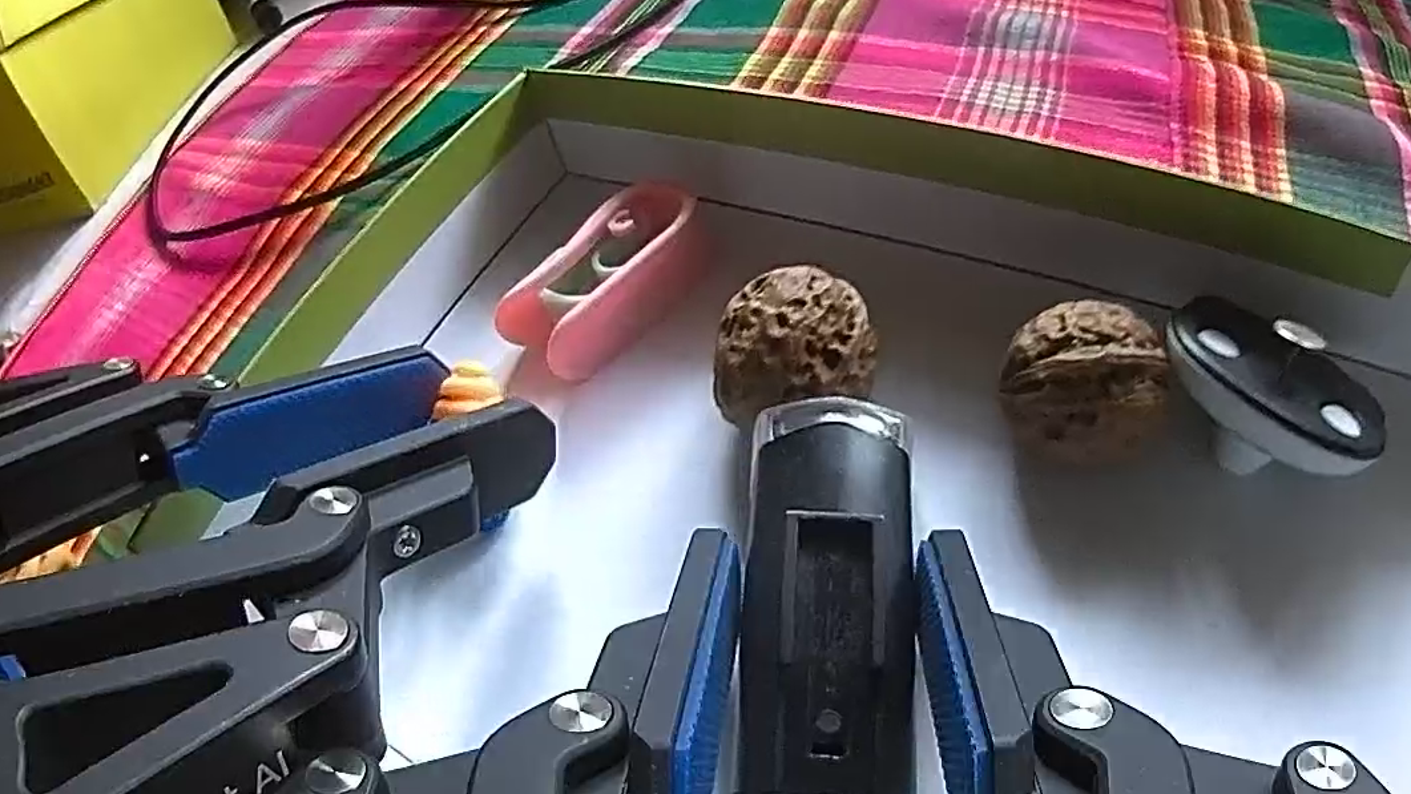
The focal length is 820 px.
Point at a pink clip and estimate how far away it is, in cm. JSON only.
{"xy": [636, 253], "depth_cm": 17.3}
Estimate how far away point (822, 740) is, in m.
0.10
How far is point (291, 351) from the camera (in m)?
0.14
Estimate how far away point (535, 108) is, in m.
0.19
